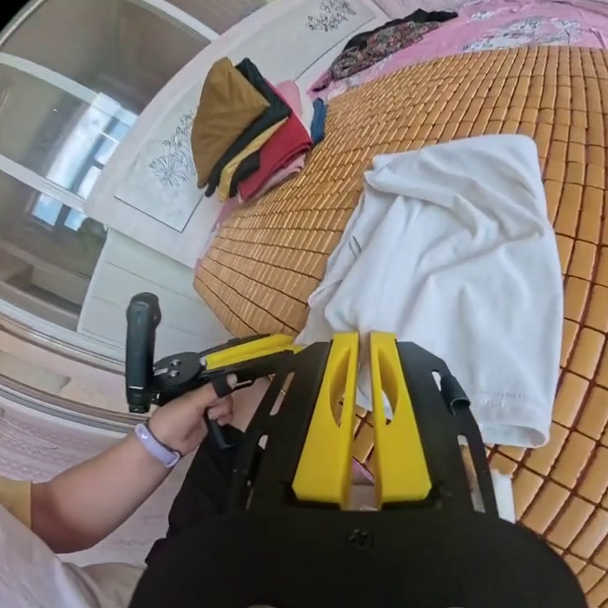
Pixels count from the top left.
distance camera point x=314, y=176 Roughly 0.722 m.
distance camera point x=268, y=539 Roughly 0.041 m.
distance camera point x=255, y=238 Roughly 0.826 m.
